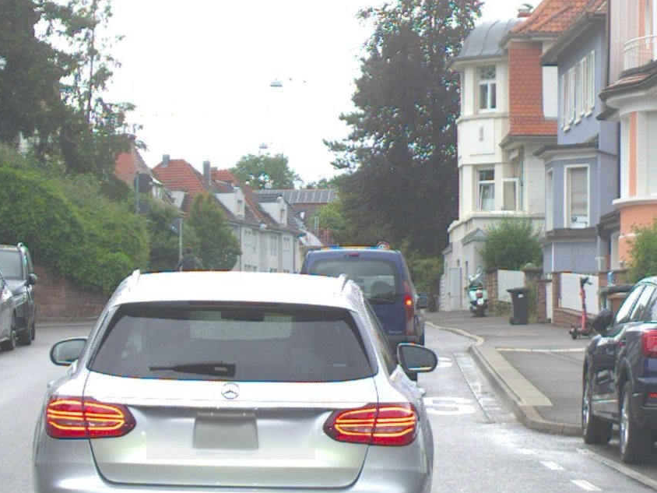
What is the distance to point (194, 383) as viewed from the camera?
1077 cm

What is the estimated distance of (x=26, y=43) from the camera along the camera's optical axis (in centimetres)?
7307

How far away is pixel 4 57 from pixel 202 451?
2480 inches

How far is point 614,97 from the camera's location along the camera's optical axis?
2861 inches

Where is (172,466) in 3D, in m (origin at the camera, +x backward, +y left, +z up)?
(-10.84, 0.63, -0.89)

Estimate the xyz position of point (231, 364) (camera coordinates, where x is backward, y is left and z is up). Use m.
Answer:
(-10.89, 0.40, -0.48)

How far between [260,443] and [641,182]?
196ft

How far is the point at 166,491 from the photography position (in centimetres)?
1076

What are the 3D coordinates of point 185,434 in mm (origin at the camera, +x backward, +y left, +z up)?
(-10758, 576, -756)

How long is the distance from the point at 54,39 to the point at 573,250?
15.4 m

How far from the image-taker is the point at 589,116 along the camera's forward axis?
77402 mm

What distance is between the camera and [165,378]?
11.0 metres

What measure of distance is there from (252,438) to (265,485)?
7.57 ft

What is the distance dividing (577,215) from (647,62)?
8.68 m

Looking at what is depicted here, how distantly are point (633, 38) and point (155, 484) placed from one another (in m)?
60.2

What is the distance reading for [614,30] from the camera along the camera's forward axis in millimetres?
72144

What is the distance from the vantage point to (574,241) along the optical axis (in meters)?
72.5

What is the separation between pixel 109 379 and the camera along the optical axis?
10977 mm
